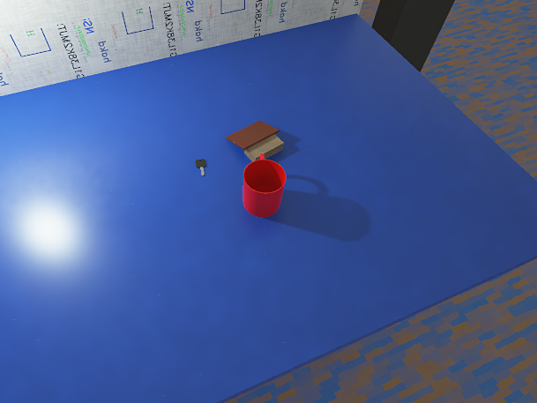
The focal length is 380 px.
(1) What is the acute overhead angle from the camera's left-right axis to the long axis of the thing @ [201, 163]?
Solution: 77 deg
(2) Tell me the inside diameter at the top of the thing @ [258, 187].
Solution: 8 centimetres
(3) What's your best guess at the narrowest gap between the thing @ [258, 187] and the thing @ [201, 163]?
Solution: 11 centimetres
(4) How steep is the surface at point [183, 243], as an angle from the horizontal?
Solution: 0 deg
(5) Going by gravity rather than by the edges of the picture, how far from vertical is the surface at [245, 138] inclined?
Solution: 68 deg
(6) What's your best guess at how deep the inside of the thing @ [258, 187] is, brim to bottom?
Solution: 9 centimetres
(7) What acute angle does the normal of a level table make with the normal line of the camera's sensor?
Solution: 34 deg
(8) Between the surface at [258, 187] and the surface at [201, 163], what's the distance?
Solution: 15 centimetres
